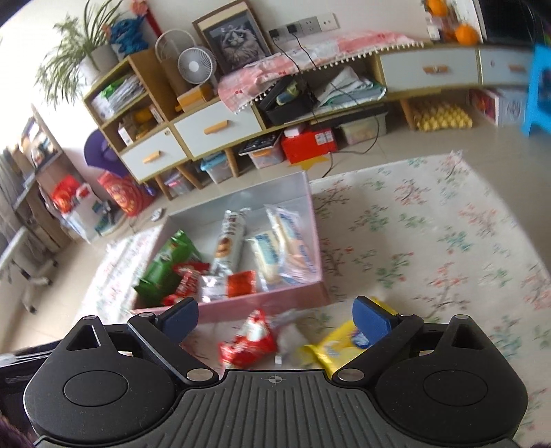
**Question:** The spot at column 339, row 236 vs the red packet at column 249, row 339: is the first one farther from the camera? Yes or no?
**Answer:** yes

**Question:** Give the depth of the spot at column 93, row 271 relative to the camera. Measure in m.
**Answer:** Approximately 1.267 metres.

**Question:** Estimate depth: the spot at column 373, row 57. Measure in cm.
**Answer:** Around 75.6 centimetres.

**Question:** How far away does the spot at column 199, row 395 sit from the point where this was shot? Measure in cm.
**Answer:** About 4.8 centimetres from the camera.

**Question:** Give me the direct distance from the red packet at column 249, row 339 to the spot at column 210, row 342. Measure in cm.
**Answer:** Estimated: 7.1 centimetres.

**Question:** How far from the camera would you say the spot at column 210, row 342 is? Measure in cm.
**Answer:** I'd estimate 27.2 centimetres.

